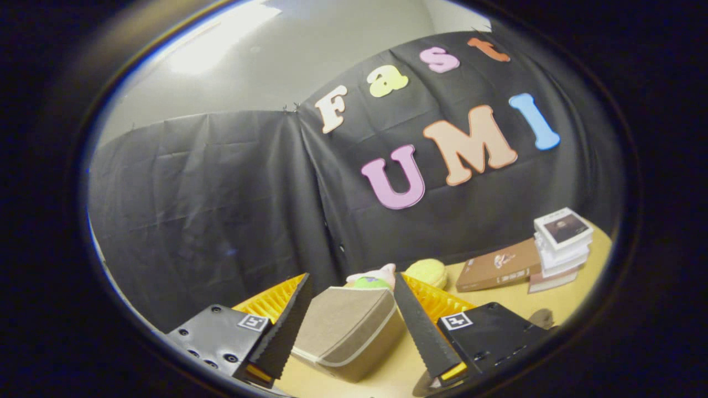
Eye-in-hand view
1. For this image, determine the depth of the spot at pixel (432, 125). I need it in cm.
That's 72.5 centimeters.
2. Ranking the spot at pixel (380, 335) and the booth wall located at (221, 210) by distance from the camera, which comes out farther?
The farther one is the booth wall located at (221, 210).
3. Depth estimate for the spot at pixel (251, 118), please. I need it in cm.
Roughly 98.8 centimeters.
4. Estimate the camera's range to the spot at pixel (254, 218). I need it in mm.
Its depth is about 855 millimeters.
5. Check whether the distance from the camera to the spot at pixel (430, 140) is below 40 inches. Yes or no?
Yes
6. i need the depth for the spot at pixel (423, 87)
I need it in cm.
69.4 centimeters from the camera.
